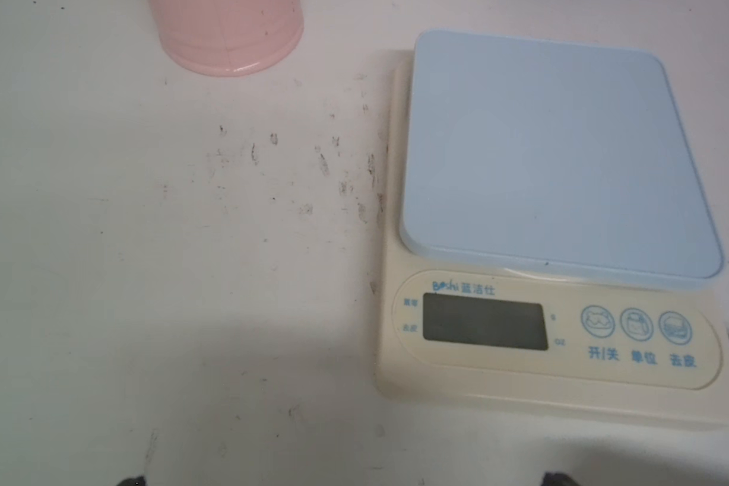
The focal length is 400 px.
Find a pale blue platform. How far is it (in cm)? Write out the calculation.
Pixel: (553, 183)
Opposite edges: (408, 144), (697, 174)
Size in the image = √((697 - 408)² + (174 - 144)²) = 291 px
Real size ≈ 12.5 cm
Distance = focal length · real size / size in the image = 400 · 12.5 / 291 = 17.2 cm
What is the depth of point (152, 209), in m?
0.20
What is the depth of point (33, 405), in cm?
16.0
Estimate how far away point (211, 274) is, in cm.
18.5
